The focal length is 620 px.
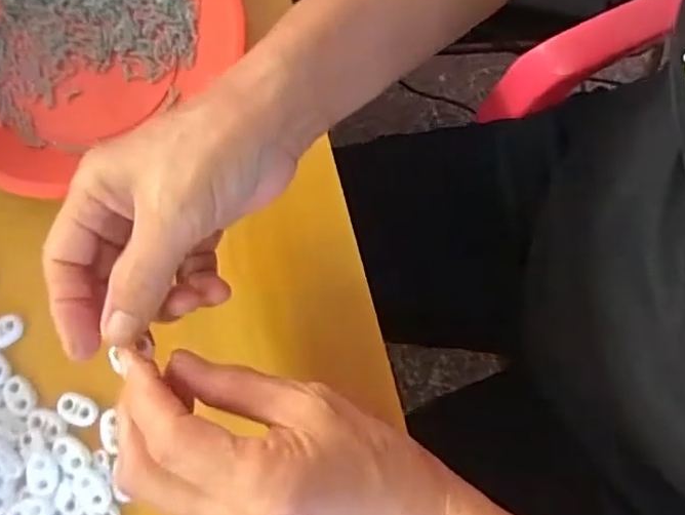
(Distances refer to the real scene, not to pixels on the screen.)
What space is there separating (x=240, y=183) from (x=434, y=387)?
2.236 ft

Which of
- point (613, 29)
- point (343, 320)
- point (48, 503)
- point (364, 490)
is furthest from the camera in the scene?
point (613, 29)

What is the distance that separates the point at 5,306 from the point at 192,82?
17.2cm

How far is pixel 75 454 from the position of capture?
1.058 feet

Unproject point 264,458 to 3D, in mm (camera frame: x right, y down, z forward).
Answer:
(-29, 74, 232)

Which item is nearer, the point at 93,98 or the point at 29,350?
the point at 29,350

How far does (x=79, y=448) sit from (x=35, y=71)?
9.04 inches

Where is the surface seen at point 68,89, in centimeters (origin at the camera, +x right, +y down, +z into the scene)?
(-17.2, -10.5, 37.3)

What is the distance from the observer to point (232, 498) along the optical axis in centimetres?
22.7

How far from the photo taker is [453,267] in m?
0.517

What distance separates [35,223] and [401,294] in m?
0.291

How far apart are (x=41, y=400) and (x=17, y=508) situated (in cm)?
5.3

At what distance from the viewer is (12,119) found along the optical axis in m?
0.369

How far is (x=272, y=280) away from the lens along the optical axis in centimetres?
37.3

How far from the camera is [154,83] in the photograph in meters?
0.373

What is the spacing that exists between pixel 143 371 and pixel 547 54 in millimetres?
359

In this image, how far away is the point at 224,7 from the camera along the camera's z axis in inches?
14.58

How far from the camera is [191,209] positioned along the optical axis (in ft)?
0.795

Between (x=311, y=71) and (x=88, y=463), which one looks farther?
(x=88, y=463)

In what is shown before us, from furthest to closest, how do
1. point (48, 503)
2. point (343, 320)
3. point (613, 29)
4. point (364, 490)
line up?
point (613, 29) > point (343, 320) > point (48, 503) > point (364, 490)

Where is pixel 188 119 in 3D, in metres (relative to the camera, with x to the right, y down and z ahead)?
(-0.063, -0.056, 0.248)

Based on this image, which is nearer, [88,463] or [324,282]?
[88,463]

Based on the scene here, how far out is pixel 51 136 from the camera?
368mm
